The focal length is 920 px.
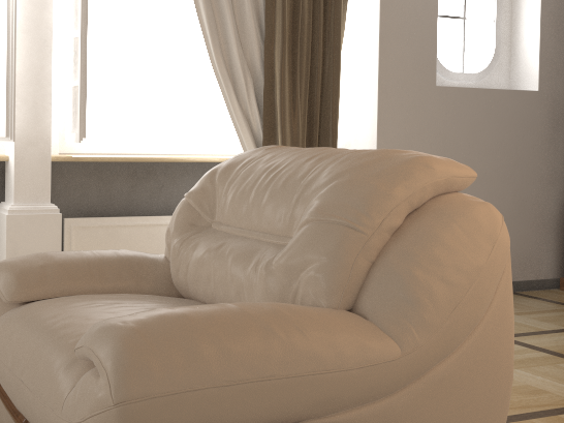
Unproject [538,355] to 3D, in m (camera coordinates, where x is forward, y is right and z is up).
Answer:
(4.12, 1.11, -0.62)

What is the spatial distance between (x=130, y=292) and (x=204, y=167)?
10.1 feet

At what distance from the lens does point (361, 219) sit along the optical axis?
6.90ft

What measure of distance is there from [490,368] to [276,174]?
755 mm

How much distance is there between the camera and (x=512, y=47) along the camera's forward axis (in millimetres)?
6012

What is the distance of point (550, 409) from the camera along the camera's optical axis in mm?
3302

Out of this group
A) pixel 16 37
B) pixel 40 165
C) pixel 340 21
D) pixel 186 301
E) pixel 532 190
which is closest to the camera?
pixel 186 301

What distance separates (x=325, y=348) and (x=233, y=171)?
3.10 feet

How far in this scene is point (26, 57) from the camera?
475 cm

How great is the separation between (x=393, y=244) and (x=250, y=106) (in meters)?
3.00

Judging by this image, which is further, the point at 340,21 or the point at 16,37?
the point at 340,21

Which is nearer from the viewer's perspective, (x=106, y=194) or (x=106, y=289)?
(x=106, y=289)

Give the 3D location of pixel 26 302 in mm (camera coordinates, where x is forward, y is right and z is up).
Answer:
(2578, -728, -259)

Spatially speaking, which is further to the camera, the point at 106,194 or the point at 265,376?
the point at 106,194

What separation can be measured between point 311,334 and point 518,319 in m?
3.26

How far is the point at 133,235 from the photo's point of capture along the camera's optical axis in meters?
5.40

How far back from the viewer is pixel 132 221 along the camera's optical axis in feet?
17.7

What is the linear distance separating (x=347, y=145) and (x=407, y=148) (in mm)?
365

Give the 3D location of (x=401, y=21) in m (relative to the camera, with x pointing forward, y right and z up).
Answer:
(5.28, 0.68, 1.09)

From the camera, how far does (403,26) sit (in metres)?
5.29

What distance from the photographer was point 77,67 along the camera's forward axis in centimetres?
502

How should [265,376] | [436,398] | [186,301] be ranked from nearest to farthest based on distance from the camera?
1. [265,376]
2. [436,398]
3. [186,301]

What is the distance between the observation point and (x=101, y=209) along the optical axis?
5.41m
